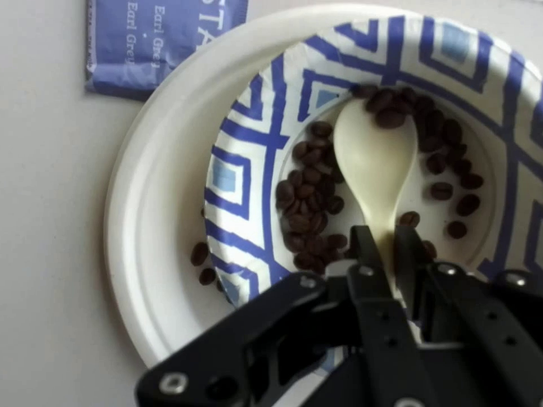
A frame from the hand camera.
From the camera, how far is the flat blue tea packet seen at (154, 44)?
20.0 cm
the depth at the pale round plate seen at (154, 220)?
21.1 cm
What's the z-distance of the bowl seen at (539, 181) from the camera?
14.9 cm
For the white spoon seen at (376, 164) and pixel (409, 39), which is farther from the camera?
the white spoon seen at (376, 164)
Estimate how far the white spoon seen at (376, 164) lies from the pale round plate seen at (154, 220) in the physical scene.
11.2 cm
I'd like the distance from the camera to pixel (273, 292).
11.6 cm
